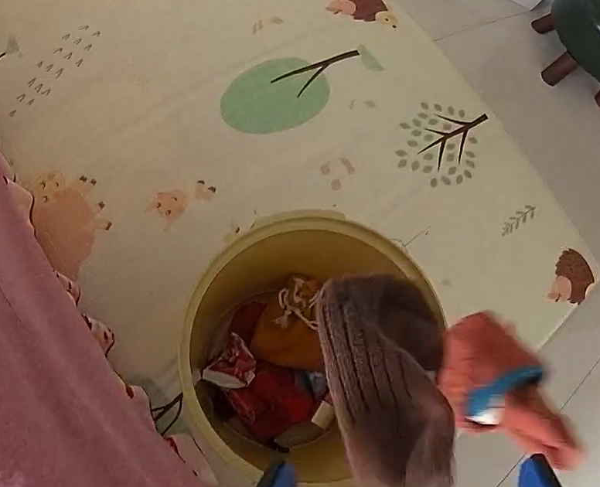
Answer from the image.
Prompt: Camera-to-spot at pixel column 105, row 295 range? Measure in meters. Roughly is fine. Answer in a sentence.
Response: Along the camera's viewing axis, the spot at pixel column 105, row 295 is 0.69 meters out.

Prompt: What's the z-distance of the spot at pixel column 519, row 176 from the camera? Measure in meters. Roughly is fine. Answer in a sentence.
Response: Relative to the camera, the spot at pixel column 519, row 176 sits at a depth of 0.92 meters.

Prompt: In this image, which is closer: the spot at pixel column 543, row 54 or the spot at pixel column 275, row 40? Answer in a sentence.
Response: Between the spot at pixel column 543, row 54 and the spot at pixel column 275, row 40, the one that comes first in depth is the spot at pixel column 275, row 40.

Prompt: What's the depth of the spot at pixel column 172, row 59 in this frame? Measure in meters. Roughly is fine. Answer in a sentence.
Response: The camera sees the spot at pixel column 172, row 59 at a depth of 0.84 meters.

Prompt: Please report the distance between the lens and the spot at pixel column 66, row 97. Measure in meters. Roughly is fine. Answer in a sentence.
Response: The camera is separated from the spot at pixel column 66, row 97 by 0.77 meters.

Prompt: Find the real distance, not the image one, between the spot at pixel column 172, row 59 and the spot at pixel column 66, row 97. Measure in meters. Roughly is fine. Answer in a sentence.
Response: The spot at pixel column 172, row 59 and the spot at pixel column 66, row 97 are 0.21 meters apart.

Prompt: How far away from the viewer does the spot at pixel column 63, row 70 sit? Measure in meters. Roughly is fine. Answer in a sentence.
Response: The spot at pixel column 63, row 70 is at a depth of 0.79 meters.

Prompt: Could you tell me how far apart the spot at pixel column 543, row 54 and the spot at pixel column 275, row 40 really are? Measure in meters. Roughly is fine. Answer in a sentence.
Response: The spot at pixel column 543, row 54 and the spot at pixel column 275, row 40 are 0.72 meters apart.

